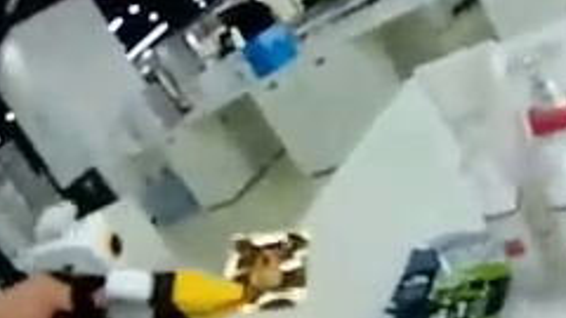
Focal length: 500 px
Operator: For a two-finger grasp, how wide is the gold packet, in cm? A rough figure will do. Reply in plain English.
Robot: For the gold packet, the width is 6 centimeters.
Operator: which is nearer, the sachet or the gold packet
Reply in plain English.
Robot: Out of the sachet and the gold packet, closest to the camera is the gold packet.
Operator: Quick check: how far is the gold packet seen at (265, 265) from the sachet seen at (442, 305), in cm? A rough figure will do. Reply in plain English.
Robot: Straight-line distance, the gold packet to the sachet: 16 centimeters.
